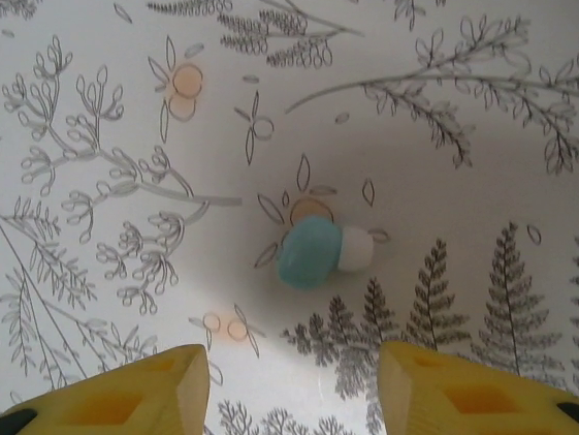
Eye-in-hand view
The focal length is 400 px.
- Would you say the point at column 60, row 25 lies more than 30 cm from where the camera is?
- Nope
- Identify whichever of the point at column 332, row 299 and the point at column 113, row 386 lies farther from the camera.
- The farther one is the point at column 332, row 299.
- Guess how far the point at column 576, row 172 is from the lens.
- 9.8 cm, roughly.
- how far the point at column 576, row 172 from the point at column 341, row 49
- approx 6.8 cm
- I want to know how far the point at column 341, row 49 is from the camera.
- I'd say 11.1 cm.
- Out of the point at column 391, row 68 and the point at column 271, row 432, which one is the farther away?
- The point at column 271, row 432 is further away.
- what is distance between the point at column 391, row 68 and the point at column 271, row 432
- The distance is about 11.6 cm.
